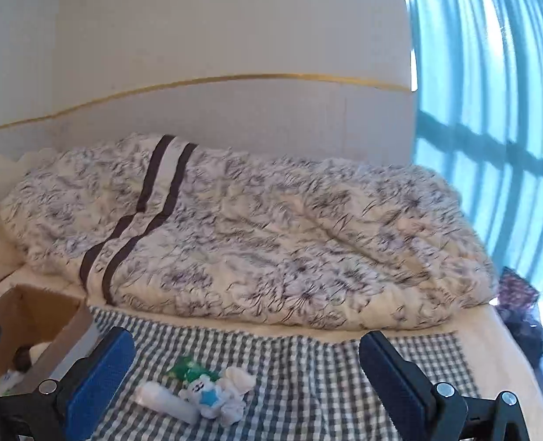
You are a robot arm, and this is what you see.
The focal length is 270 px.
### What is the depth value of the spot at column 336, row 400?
approximately 339 mm

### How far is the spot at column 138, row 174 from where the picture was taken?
approximately 801 mm

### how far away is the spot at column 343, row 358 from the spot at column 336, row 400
approximately 84 mm

